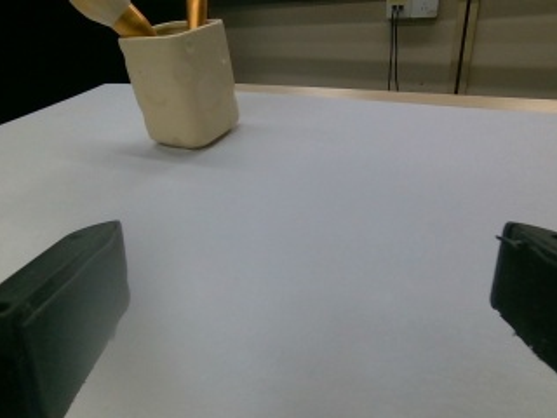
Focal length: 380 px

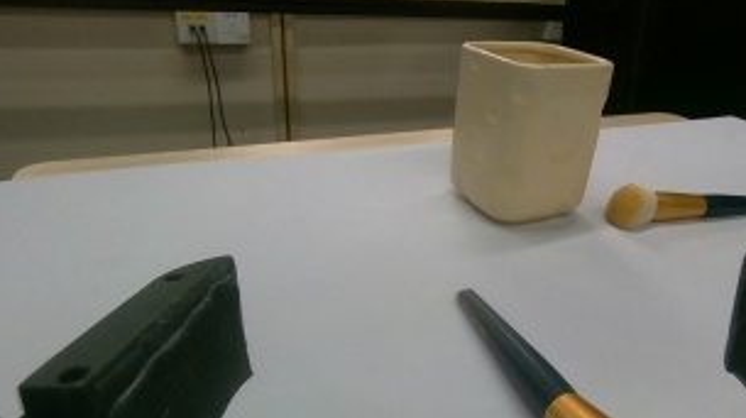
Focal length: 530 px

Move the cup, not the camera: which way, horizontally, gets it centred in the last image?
left

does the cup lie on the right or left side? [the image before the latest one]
left

